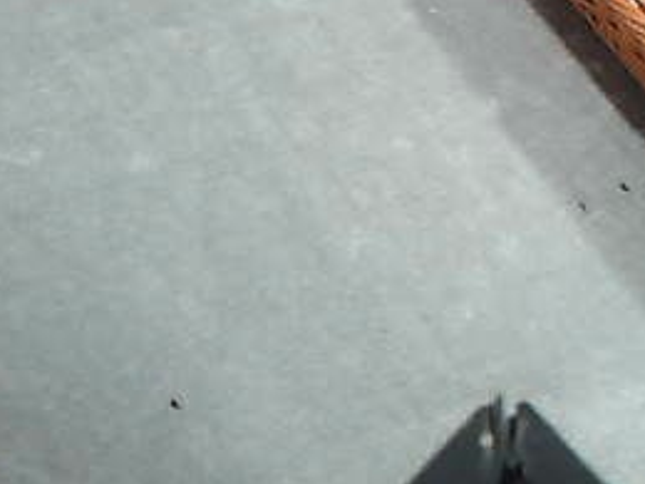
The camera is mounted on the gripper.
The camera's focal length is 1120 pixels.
what is the distance from camera to the spot at column 224, row 135 minus the distance to the spot at column 405, row 470
Options: 7 cm | 15 cm
7 cm
At what distance from the camera does the spot at column 596, row 326 appear?
Options: 22 cm | 44 cm | 89 cm | 180 cm
44 cm
Distance of the spot at column 23, row 83 from the lens?
Options: 48 cm | 104 cm | 227 cm
48 cm
How far is the spot at column 517, row 83 from where the picture was taken?
Options: 98 cm | 51 cm
51 cm
In this picture, how far from the camera is the spot at column 452, row 142?
Options: 34 cm | 70 cm | 49 cm
49 cm
Along the viewing direction, how far away is the spot at column 390, row 105?
Options: 77 cm | 31 cm | 20 cm | 49 cm
49 cm
